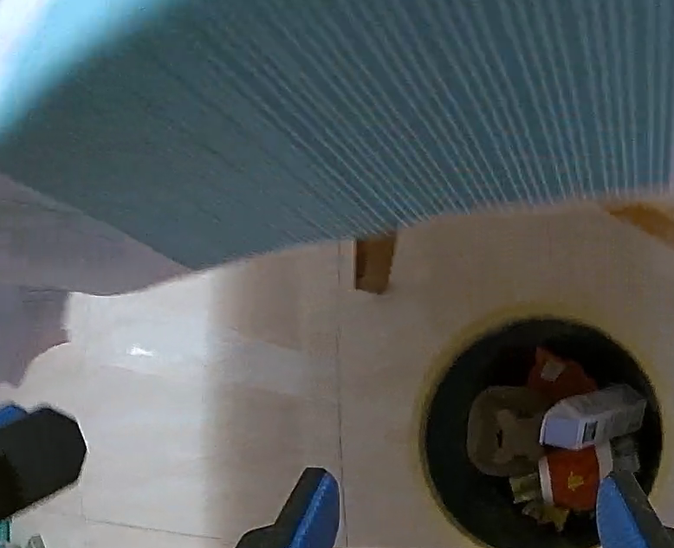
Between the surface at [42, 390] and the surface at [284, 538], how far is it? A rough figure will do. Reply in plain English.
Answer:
From the surface at [284, 538] to the surface at [42, 390] it is 1507 mm.
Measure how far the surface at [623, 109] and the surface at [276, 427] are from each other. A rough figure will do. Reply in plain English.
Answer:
The distance separating the surface at [623, 109] and the surface at [276, 427] is roughly 790 mm.
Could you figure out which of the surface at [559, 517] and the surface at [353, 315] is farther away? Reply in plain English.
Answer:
Between the surface at [559, 517] and the surface at [353, 315], the one lying at greater depth is the surface at [353, 315].
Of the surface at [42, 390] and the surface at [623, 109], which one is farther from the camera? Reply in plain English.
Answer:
Out of the surface at [623, 109] and the surface at [42, 390], the one further from the camera is the surface at [42, 390].
